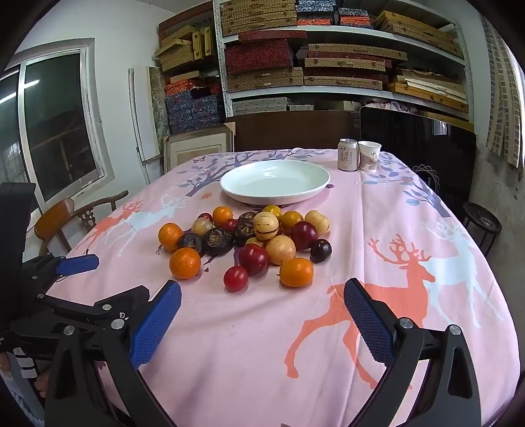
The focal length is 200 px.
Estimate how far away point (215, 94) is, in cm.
133.9
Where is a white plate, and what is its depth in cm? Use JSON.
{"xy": [265, 183], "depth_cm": 50.5}
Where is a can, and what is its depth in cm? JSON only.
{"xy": [347, 147], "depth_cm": 51.7}
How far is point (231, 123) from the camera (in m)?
1.300
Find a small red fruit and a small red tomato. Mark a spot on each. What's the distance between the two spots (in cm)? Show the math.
Small red fruit: at (254, 257), depth: about 24.6 cm
Small red tomato: at (236, 278), depth: about 23.0 cm
Gap across the image: about 3.1 cm
Depth gap = 24.6 - 23.0 = 1.6 cm
Straight-line distance = sqrt(gap across the image^2 + depth gap^2) = sqrt(3.1^2 + 1.6^2) = 3.5 cm
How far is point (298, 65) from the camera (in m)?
1.036
